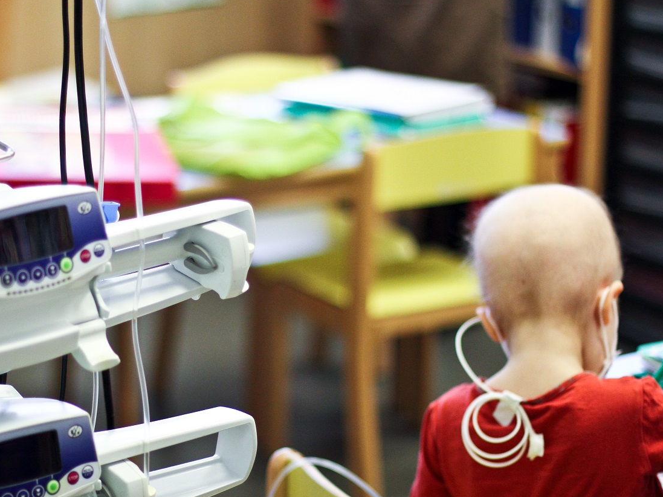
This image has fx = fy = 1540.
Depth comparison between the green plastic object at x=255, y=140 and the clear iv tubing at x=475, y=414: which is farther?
the green plastic object
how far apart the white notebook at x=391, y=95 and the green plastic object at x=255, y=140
0.30 meters
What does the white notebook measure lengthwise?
0.33 meters
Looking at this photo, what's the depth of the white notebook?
2.34 meters
